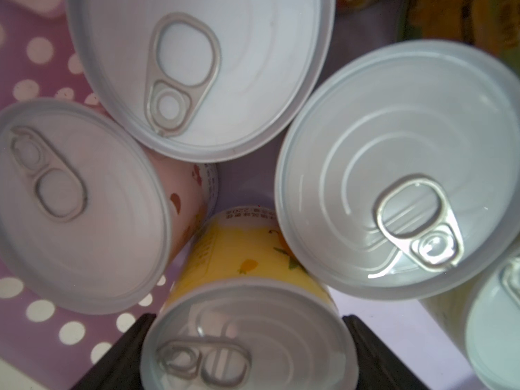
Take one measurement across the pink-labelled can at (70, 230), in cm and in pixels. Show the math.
Actual size: about 7.1 cm
Opposite edges: (41, 295), (118, 125)
Apparent size = sqrt((118 - 41)^2 + (295 - 125)^2) = 187 px
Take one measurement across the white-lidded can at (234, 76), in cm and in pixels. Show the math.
Actual size: about 7.2 cm
Opposite edges: (86, 76), (318, 76)
Apparent size = 318 - 86 = 232 px
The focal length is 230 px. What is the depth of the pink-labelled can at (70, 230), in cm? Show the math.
Depth = focal length * actual size / apparent size = 230 * 7.1 / 187 = 8.7 cm
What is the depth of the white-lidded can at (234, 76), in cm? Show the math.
Depth = focal length * actual size / apparent size = 230 * 7.2 / 232 = 7.1 cm
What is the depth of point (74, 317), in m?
0.09
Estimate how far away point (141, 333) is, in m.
0.08
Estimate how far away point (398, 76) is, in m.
0.07
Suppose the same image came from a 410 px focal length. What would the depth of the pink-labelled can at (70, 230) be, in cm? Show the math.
Depth = focal length * actual size / apparent size = 410 * 7.1 / 187 = 15.6 cm
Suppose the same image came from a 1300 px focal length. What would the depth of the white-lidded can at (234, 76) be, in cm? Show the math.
Depth = focal length * actual size / apparent size = 1300 * 7.2 / 232 = 40.3 cm
